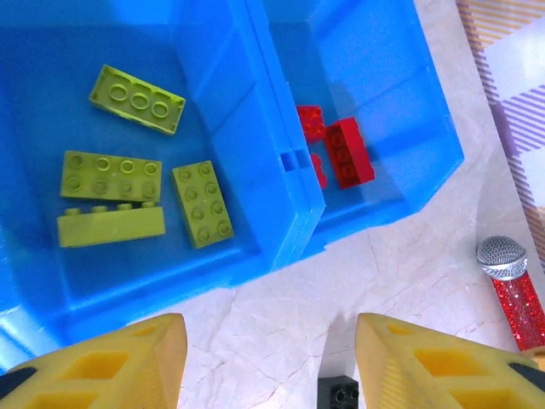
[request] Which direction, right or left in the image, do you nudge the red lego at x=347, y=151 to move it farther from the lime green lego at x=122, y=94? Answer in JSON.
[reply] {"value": "right"}
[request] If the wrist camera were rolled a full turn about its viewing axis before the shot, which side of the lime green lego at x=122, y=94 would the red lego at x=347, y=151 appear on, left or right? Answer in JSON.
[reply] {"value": "right"}
